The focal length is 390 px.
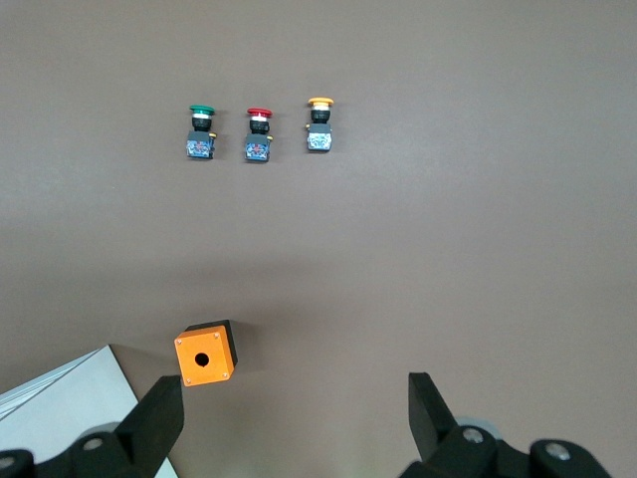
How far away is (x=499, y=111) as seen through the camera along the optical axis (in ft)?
1.995

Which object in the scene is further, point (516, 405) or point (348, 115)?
point (516, 405)

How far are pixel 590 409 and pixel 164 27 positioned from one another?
951mm

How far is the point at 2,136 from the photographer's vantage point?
0.615 m

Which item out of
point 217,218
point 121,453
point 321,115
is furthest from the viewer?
point 217,218

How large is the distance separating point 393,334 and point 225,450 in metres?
0.362

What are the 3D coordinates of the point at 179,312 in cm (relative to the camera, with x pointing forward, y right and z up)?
(64.7, -23.8, -12.1)

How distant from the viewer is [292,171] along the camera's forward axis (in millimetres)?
622

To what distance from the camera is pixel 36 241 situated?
63.3cm

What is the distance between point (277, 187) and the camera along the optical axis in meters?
0.625

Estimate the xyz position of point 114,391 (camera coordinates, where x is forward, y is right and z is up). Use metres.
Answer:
(0.611, -0.329, -0.242)

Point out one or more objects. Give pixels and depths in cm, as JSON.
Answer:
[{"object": "yellow button", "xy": [319, 123], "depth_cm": 58.8}]

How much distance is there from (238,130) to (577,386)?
2.355 feet

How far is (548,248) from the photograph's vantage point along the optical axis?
2.072ft

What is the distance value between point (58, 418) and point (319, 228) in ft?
1.436

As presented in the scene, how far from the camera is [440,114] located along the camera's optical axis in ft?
2.000

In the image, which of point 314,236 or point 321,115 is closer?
point 321,115

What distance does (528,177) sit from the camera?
2.032ft
